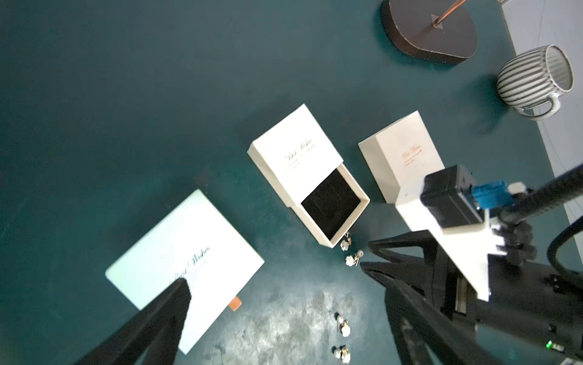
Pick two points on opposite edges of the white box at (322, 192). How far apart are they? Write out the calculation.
Physical size ≈ 13.9 cm
Opposite edges: (274, 126), (349, 228)
Apparent size = √((349 - 274)² + (228 - 126)²) = 127 px
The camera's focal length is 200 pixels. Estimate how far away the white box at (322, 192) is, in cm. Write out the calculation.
Distance = focal length × physical size / apparent size = 200 × 13.9 / 127 = 21.9 cm
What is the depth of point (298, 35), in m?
0.288
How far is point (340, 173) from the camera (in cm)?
25.6
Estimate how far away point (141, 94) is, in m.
0.214
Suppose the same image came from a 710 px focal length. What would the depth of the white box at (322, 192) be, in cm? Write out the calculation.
Distance = focal length × physical size / apparent size = 710 × 13.9 / 127 = 77.7 cm
